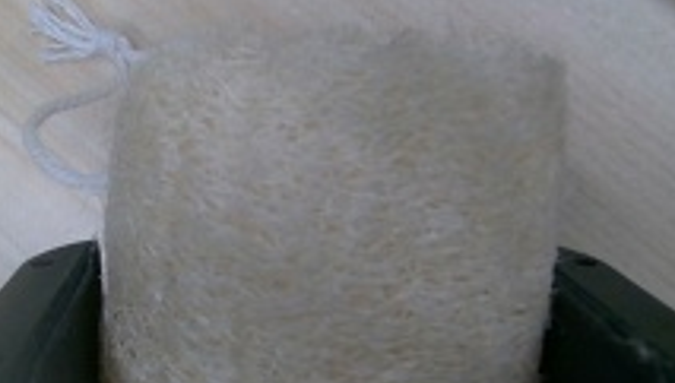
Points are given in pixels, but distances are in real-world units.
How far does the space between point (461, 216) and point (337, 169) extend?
1.4 centimetres

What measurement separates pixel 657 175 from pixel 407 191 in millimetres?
69

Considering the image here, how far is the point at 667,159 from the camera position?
125 mm

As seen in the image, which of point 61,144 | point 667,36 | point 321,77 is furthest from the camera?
point 61,144

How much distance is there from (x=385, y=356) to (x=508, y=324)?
0.015 m

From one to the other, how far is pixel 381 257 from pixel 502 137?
0.060 feet

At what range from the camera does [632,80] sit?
0.124 meters

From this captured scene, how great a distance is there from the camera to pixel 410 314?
7.5 cm

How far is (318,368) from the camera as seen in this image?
0.074m

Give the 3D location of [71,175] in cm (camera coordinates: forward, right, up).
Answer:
(14.7, -5.9, 0.4)

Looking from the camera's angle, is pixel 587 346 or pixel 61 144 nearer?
pixel 587 346

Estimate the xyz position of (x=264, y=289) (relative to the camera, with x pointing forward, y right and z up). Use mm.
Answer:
(74, -8, -11)

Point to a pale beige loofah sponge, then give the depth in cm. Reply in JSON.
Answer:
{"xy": [327, 327], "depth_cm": 7.4}

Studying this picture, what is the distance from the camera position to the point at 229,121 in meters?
0.074

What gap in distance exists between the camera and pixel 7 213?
0.151 m

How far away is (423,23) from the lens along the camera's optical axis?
0.128 metres

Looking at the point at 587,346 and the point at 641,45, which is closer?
the point at 587,346

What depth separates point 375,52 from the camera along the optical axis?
7.5cm
